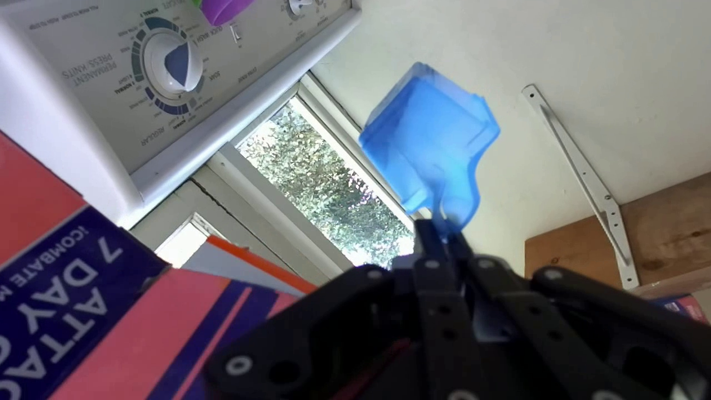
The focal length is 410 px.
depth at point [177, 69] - 38.8 cm
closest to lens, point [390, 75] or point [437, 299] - point [437, 299]
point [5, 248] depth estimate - 12.6 cm
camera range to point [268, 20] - 55.3 cm
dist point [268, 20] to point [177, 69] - 21.0 cm
